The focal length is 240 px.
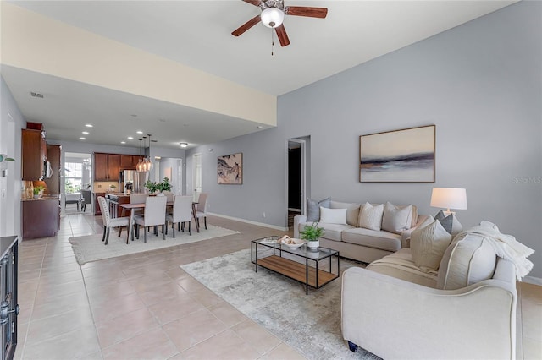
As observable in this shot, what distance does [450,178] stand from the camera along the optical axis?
11.2 feet

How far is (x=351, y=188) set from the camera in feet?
15.0

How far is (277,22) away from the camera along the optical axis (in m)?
2.55

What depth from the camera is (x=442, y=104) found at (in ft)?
11.5

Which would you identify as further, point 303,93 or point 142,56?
point 303,93

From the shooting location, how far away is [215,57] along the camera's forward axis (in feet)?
13.6

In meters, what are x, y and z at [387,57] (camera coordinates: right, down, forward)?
(1.98, -2.08, 4.07)

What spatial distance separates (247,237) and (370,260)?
8.35 feet

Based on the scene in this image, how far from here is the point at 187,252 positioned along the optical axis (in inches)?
158

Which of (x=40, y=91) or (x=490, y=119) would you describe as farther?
(x=40, y=91)

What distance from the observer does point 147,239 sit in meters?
4.83

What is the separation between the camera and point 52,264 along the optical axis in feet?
11.1

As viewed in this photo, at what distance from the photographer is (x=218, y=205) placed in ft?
27.1

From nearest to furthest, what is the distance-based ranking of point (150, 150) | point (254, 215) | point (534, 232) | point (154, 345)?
point (154, 345), point (534, 232), point (254, 215), point (150, 150)

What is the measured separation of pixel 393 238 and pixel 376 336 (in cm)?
191

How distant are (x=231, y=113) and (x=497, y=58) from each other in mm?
4287

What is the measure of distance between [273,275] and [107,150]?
29.8 feet

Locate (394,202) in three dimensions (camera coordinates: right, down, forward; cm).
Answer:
(206, 38, 401)

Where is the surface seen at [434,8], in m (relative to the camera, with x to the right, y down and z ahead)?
(2.05, -2.15, 2.99)

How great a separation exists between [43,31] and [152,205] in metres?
2.92

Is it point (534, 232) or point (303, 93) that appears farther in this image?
point (303, 93)

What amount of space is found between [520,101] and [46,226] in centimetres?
821

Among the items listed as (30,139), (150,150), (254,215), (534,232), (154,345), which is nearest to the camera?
(154,345)
